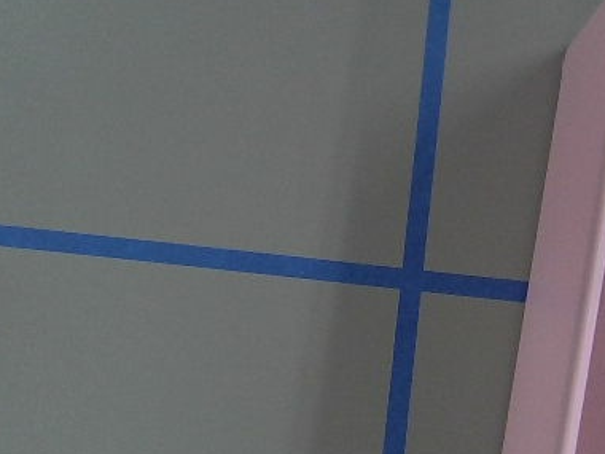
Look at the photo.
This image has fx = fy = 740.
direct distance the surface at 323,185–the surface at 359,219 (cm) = 2.3
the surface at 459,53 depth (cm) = 35.1
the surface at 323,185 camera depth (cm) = 34.7
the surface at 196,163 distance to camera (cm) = 34.8
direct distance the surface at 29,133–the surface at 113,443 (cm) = 15.1
